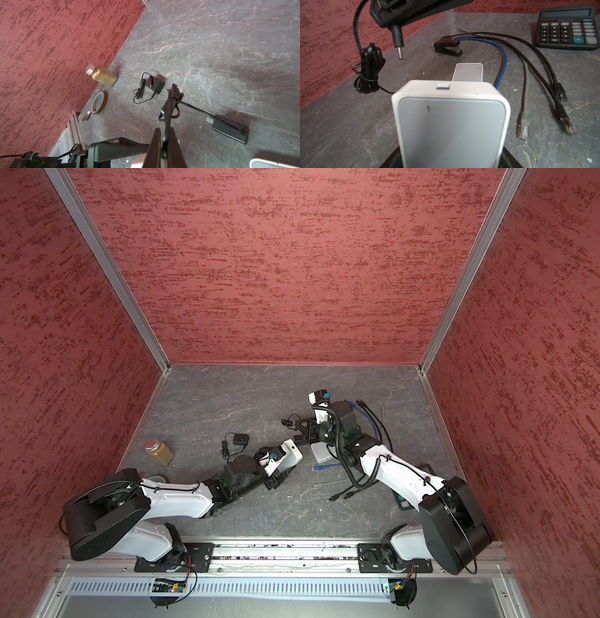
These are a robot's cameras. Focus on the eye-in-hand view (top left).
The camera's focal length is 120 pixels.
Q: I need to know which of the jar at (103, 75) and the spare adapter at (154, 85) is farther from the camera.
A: jar
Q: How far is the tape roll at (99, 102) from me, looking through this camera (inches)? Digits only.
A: 20.0
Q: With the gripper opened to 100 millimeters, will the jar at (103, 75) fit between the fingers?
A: yes
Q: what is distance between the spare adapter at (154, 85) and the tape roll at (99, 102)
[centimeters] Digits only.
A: 31.0
